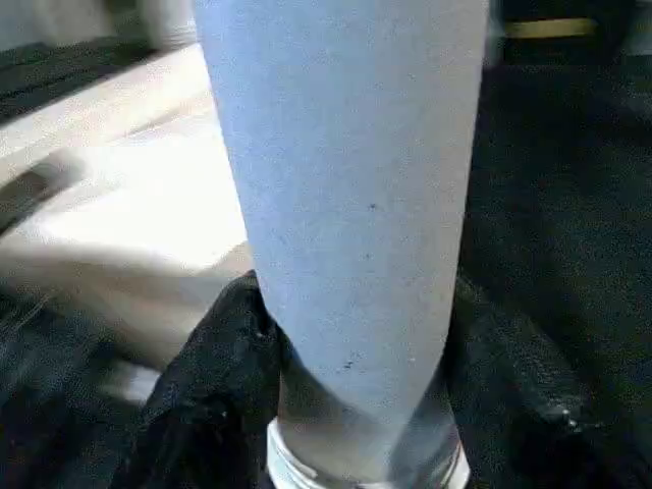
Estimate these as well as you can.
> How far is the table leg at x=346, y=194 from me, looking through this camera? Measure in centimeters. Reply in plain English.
The table leg at x=346, y=194 sits 5.9 centimeters from the camera.
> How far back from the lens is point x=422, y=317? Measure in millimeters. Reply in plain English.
Point x=422, y=317 is at a depth of 76 millimeters.
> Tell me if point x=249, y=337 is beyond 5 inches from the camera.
No
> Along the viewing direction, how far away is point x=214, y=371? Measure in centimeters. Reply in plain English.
Point x=214, y=371 is at a depth of 6.8 centimeters.
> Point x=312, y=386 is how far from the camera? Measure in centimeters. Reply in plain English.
Point x=312, y=386 appears at a camera distance of 8.6 centimeters.
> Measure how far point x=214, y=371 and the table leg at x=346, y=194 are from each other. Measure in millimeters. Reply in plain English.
The direct distance between point x=214, y=371 and the table leg at x=346, y=194 works out to 37 millimeters.
